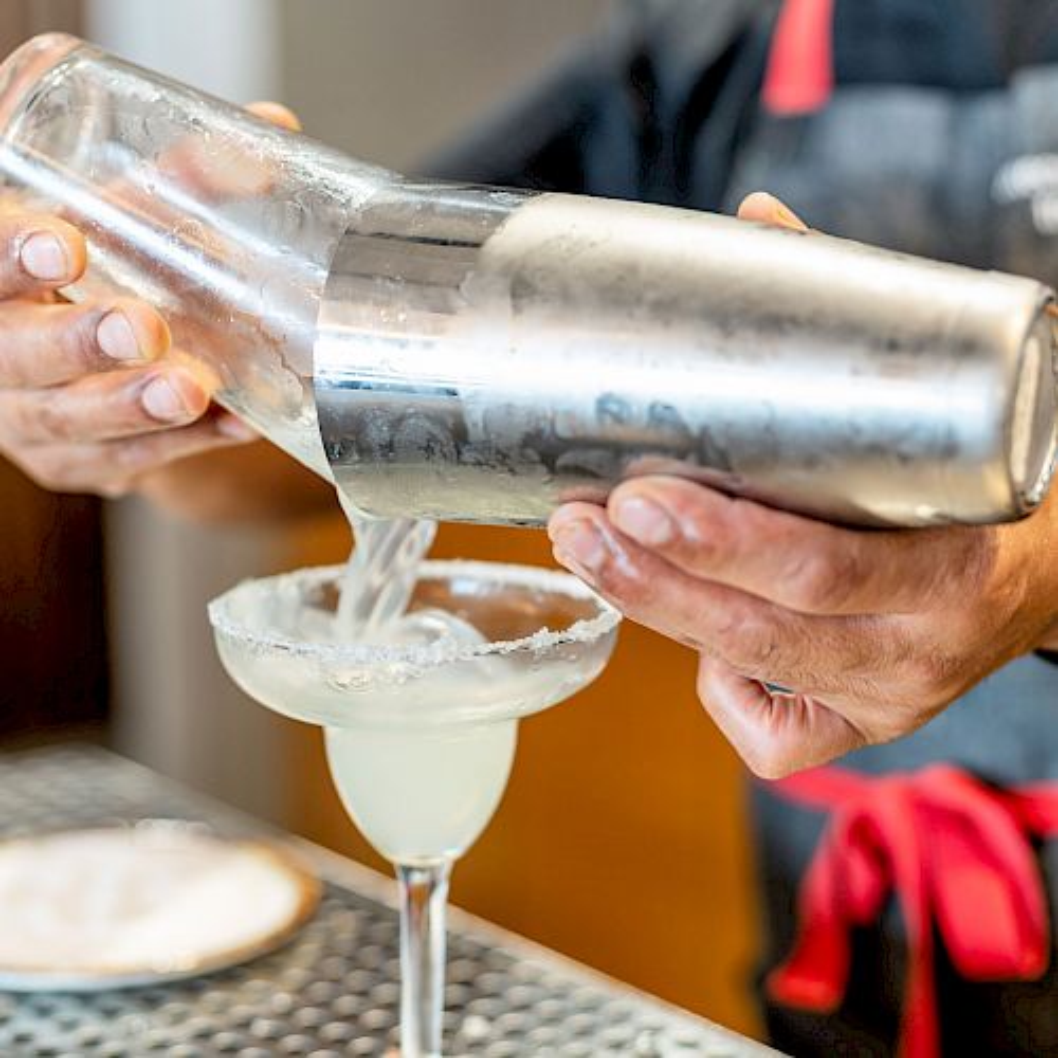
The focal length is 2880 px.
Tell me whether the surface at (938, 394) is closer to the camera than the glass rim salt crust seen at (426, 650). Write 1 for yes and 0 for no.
1
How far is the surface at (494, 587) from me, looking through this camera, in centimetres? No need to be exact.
About 84 cm.
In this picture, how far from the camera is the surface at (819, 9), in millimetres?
About 1048 mm.
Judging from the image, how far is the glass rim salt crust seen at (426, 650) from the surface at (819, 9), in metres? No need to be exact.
About 0.40 m.
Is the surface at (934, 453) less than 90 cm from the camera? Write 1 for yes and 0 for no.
1
